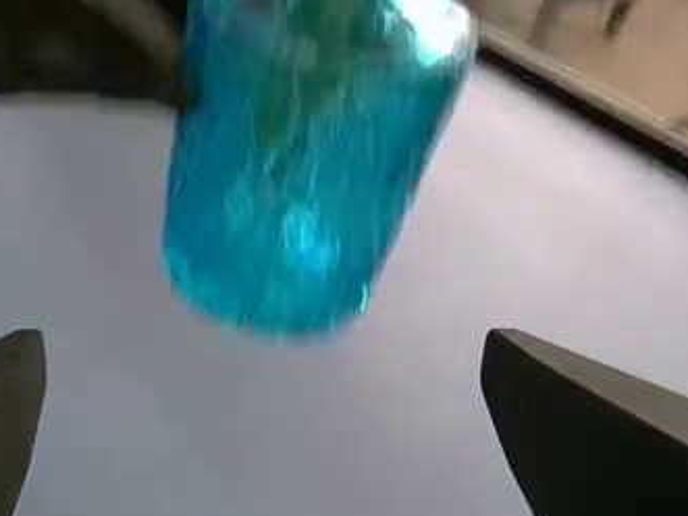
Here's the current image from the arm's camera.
Q: Find the distance between point (479, 155) and the vase at (312, 132). No need to be exact.
A: 34 cm
Q: Report the depth value at point (362, 182). No need to be exact.
A: 15 cm
Q: Please report the distance between the lens and the vase at (312, 132). No need to be exact.
A: 14 cm
Q: Point (88, 423) is how far from the camera? No need to be exact.
A: 23 cm
